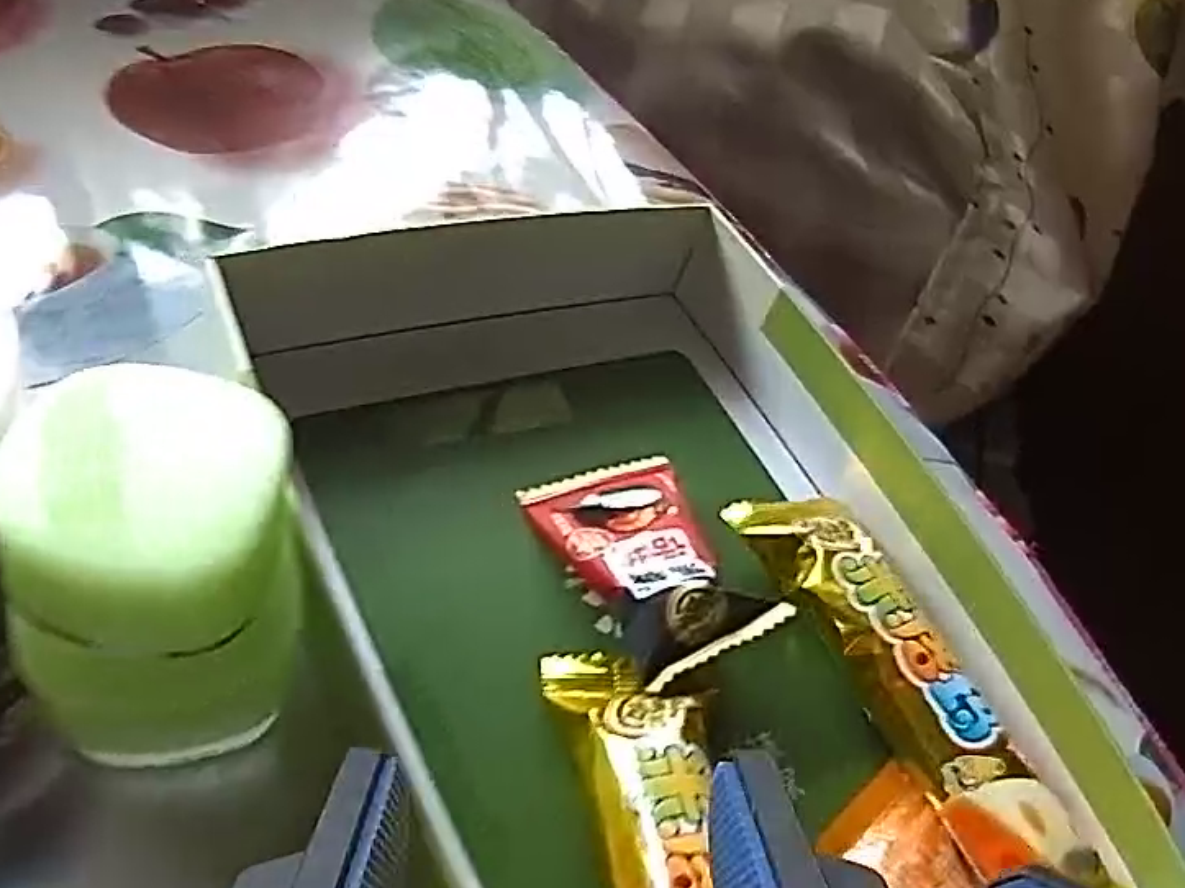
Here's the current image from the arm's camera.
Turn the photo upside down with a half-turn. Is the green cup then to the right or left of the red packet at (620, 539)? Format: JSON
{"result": "right"}
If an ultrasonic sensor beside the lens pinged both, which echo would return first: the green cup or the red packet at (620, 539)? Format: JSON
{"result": "the green cup"}
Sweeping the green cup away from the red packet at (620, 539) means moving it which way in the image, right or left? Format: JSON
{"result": "left"}
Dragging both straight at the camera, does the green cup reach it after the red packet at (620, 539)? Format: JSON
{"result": "no"}
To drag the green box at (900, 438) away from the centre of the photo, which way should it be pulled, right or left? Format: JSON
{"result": "right"}
